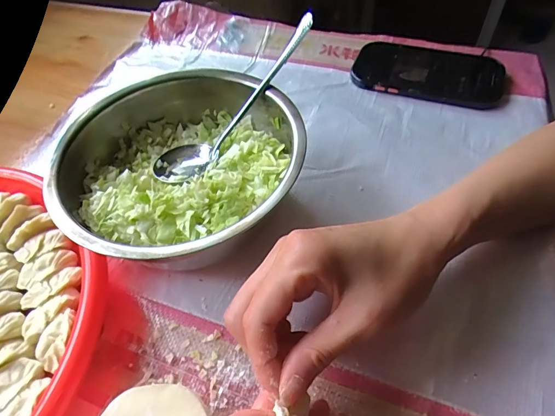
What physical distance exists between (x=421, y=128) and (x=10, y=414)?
15.28 inches

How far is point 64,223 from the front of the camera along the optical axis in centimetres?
24.0

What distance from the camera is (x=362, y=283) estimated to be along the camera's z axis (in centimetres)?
19.4

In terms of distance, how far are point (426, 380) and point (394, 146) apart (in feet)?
0.68

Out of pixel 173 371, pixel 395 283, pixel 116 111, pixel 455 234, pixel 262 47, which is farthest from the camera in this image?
pixel 262 47

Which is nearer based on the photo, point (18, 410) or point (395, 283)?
point (395, 283)

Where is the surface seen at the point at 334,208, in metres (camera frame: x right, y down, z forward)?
(0.049, 0.001, 0.323)

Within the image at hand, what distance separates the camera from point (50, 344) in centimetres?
23.9

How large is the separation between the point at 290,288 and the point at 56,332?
0.17 meters

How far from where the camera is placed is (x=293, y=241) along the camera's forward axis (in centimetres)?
19.3

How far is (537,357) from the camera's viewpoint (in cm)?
23.9

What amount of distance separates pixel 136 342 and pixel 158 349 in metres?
0.02

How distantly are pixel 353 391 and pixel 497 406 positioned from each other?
3.29 inches

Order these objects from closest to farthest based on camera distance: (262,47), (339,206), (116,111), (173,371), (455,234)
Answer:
1. (455,234)
2. (173,371)
3. (339,206)
4. (116,111)
5. (262,47)

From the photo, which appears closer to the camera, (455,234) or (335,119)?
(455,234)

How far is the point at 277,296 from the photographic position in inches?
7.33

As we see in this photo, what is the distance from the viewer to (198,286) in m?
0.29

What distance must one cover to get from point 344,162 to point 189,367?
0.703 ft

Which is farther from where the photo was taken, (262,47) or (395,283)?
(262,47)

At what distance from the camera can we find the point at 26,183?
32.6 cm

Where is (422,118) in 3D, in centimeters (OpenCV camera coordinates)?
(14.7, -9.1, 38.3)

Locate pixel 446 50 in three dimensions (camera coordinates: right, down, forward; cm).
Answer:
(19.9, -18.6, 44.3)

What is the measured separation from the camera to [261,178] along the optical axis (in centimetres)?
27.6
